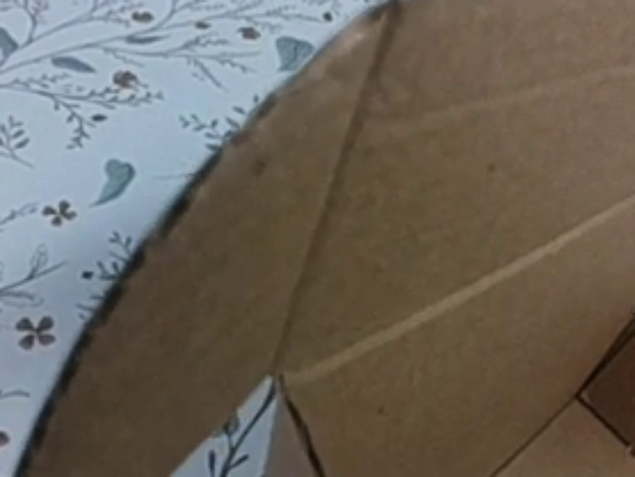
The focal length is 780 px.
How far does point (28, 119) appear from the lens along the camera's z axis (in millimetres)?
318

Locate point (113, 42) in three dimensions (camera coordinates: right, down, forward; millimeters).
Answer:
(-100, -97, 366)

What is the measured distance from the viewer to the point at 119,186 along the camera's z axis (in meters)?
0.31

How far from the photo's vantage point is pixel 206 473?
23.5 cm

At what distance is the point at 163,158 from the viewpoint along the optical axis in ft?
1.05

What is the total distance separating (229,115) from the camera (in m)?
0.35

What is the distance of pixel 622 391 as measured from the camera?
0.862ft

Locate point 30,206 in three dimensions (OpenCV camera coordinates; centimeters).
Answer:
(-11.1, -1.3, 28.8)

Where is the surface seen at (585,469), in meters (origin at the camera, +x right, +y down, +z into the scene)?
(0.096, 0.082, 0.259)

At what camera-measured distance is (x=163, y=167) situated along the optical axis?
318mm

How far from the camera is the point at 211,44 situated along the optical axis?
0.38 m

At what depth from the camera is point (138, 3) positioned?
39.1 cm
